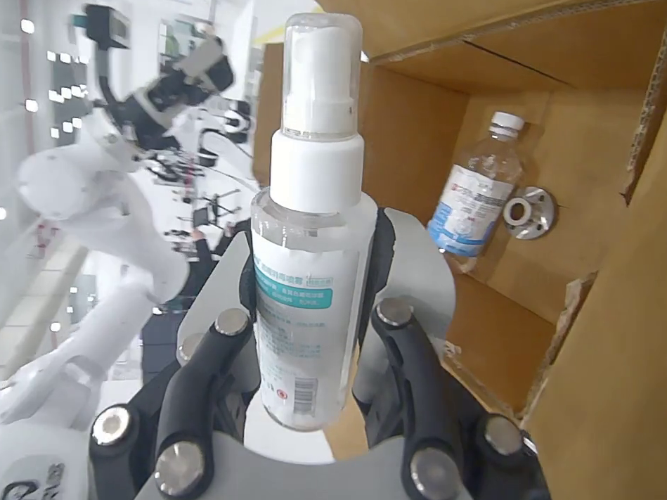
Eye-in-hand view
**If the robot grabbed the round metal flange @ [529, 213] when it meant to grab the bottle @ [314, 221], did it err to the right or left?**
Right.

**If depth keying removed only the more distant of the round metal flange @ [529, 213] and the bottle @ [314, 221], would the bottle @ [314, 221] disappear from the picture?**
No.

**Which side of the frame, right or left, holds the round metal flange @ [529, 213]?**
Right.

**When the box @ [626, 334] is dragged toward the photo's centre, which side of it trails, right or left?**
Right.

